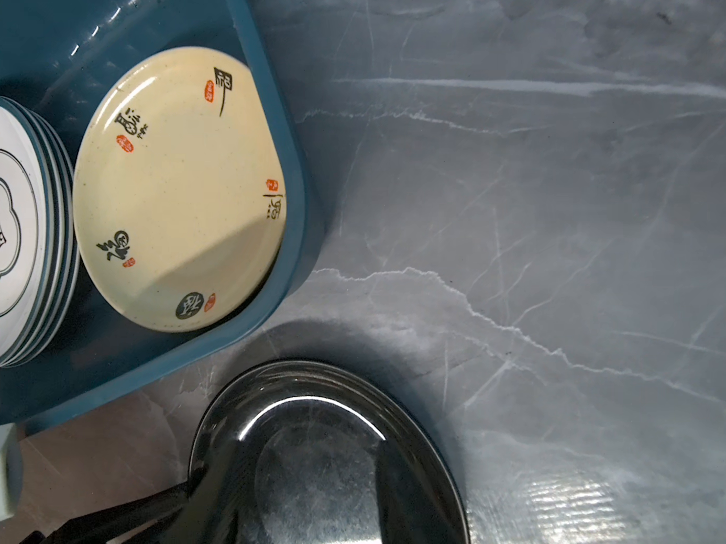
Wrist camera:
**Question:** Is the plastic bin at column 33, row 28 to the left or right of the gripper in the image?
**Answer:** left

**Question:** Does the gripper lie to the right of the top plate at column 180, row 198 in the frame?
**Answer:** yes

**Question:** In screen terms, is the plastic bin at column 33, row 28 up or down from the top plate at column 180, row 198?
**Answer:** up

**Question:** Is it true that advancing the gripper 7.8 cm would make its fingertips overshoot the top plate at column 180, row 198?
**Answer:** no

